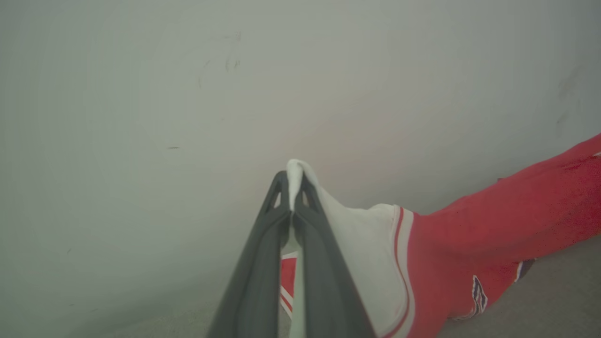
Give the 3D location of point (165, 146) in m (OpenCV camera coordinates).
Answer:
(-0.192, -0.020, 0.322)

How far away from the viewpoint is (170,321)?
27.3cm

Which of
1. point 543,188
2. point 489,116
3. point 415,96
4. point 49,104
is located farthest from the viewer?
point 489,116

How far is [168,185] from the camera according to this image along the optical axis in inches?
13.52

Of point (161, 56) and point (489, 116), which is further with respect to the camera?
point (489, 116)

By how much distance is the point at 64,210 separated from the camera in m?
0.326

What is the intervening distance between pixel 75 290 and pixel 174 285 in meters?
0.173

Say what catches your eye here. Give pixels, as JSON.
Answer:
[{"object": "white sleeve", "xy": [361, 244]}]

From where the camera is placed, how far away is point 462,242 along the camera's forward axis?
20.8 centimetres

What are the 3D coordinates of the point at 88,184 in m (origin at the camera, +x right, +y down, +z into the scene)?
(-0.306, 0.035, 0.320)

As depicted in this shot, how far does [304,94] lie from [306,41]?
0.228 ft

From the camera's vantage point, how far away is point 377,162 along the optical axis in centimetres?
40.2

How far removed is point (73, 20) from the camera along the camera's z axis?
247 millimetres

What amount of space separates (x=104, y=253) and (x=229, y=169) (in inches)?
10.19

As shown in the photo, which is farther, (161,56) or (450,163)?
(450,163)

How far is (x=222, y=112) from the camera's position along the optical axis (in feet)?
1.049

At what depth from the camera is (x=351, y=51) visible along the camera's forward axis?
1.062ft

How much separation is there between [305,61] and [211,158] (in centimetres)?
19.5
